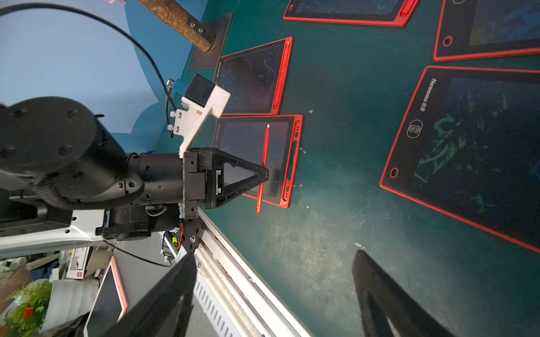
To line the gripper up with the tablet at pixel (464,162), it needs to move one hundred ninety-five millimetres right.
Lining my fingers up with the red stylus at pixel (267,136) takes a sideways move of eight millimetres left.
